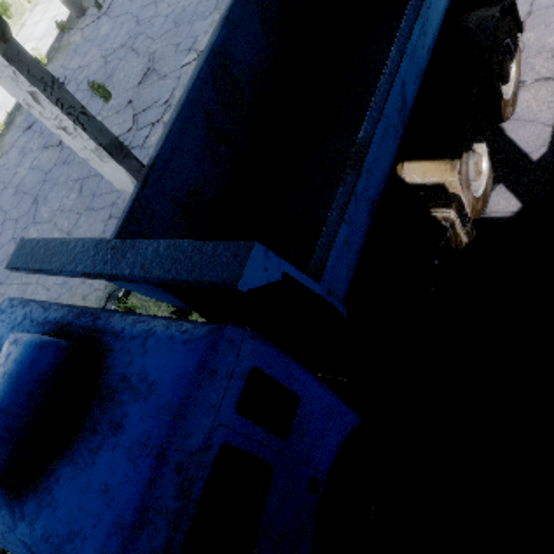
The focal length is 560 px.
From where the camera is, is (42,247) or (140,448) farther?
(42,247)

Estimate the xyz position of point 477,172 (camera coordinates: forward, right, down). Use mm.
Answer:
(7082, 2525, -1249)

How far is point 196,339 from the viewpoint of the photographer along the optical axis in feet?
11.7

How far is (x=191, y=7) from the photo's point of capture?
15.3 m

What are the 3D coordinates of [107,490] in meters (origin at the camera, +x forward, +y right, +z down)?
(3.26, -1.01, 1.29)

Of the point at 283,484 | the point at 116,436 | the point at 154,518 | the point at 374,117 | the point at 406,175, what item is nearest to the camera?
the point at 154,518

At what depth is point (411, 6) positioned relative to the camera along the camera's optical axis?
5464 mm

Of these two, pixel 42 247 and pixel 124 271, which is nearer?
pixel 124 271

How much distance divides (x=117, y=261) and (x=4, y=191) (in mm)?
12956

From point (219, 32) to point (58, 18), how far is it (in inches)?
609

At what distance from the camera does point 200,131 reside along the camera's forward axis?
22.7ft

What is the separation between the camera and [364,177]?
4.74 m

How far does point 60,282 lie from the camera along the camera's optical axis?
12051mm

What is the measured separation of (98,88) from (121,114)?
3.54 ft

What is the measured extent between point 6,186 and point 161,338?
13920 mm

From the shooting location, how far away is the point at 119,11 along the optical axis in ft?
58.2

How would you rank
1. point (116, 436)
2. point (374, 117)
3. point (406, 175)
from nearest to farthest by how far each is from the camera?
point (116, 436), point (374, 117), point (406, 175)

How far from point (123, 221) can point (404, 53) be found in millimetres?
3219

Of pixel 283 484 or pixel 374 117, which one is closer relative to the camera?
pixel 283 484

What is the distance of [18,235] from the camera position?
1408 centimetres

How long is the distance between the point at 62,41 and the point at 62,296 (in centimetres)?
1068

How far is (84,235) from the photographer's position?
41.0ft

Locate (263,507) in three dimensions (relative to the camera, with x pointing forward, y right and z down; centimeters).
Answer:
(377, -10, 165)
